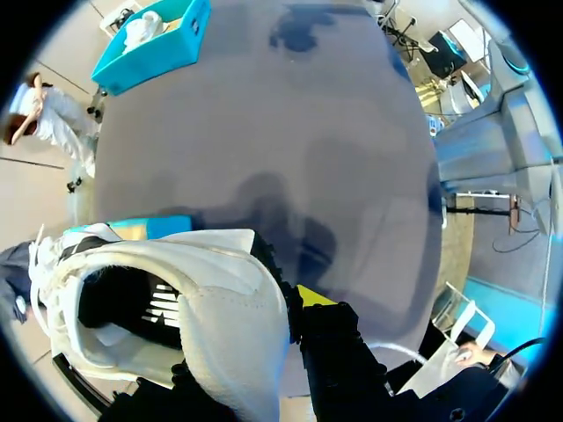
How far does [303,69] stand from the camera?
1.135 feet

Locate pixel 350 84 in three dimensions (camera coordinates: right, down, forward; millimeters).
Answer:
(174, -323, 354)

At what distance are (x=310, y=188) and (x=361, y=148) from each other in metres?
0.15

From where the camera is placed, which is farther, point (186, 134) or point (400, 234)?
point (400, 234)

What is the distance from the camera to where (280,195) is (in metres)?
0.35

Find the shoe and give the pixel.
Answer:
(221,334)

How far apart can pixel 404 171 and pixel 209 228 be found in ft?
1.50

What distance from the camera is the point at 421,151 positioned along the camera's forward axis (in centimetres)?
37.2

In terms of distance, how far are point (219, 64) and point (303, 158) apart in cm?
33.0

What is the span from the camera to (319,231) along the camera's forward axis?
360 mm

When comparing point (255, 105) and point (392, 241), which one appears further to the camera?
point (392, 241)

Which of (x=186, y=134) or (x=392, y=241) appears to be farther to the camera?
(x=392, y=241)

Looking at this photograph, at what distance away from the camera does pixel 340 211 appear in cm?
36.1

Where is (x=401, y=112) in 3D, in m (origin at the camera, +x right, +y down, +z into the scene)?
(0.326, -0.275, 0.365)

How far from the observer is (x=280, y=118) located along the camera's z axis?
34.7 centimetres

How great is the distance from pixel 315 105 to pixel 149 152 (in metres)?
0.39

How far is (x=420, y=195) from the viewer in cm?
37.4

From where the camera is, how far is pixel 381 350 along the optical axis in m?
0.39
